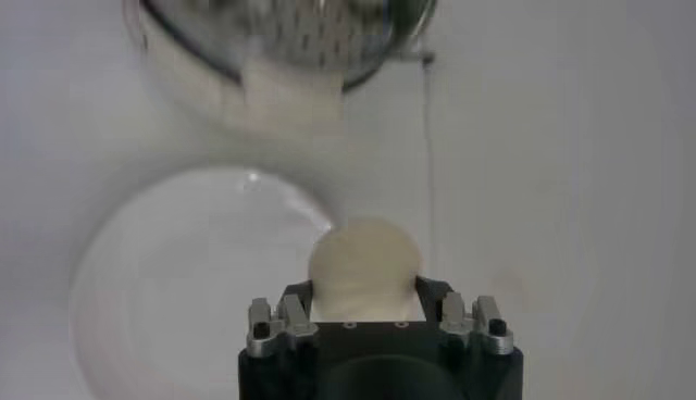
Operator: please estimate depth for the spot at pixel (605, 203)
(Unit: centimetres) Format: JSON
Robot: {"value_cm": 38.5}
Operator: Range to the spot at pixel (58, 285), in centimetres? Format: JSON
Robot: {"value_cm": 35.9}
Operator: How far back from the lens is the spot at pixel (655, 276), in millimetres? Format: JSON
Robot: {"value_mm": 344}
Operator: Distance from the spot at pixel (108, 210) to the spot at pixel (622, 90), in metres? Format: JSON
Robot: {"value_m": 0.561}
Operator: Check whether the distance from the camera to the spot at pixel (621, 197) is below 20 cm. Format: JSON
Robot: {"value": false}
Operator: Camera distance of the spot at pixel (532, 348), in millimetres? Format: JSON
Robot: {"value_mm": 445}
